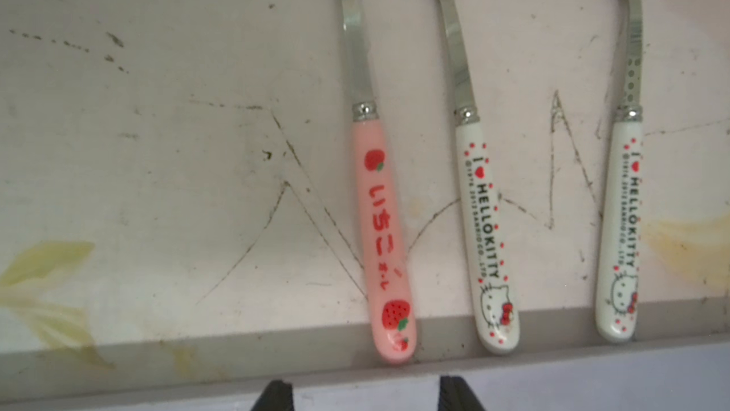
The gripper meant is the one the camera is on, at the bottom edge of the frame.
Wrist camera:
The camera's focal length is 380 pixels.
How far apart sideways are the gripper tips and the strawberry spoon at pixel x=378, y=228, and in what direction? Roughly is fine. -> Right 4 millimetres
wrist camera vertical offset from the tool axis to the Hello Kitty spoon at pixel x=479, y=228
Roughly is fine. -> Up 12 millimetres
how far is the Hello Kitty fork at pixel x=625, y=216 off the gripper centerline, left or right? Roughly is fine. -> Right 99 millimetres
